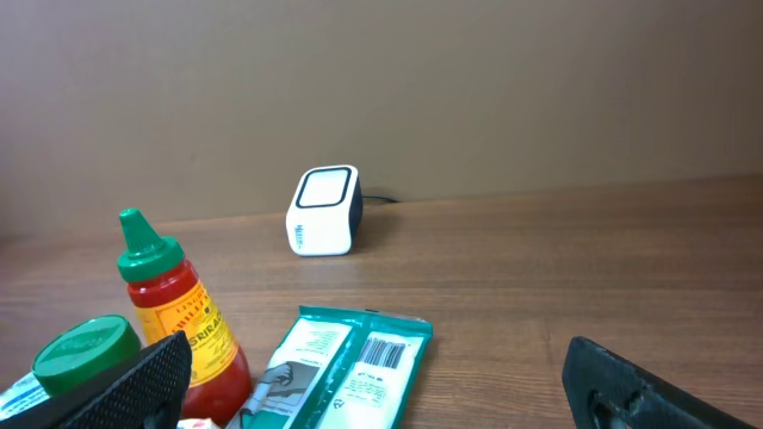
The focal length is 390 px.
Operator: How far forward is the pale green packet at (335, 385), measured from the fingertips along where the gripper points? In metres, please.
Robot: approximately 0.146 m
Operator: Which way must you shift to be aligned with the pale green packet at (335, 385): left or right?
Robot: left
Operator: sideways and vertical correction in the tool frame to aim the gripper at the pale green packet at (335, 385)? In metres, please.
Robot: left: 0.034 m, down: 0.176 m
